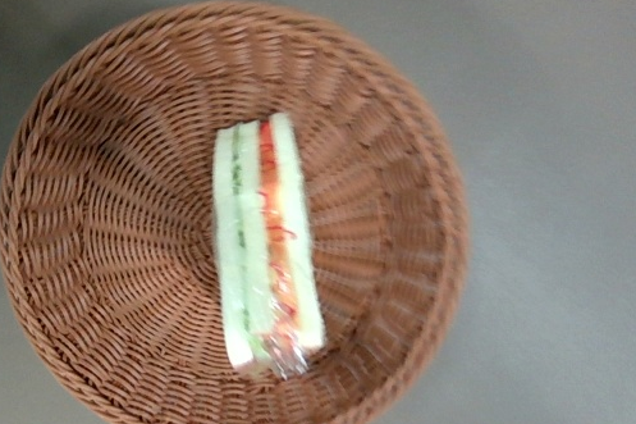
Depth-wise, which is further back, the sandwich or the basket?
basket
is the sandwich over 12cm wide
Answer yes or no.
No
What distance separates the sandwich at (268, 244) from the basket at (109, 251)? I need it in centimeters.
14.5
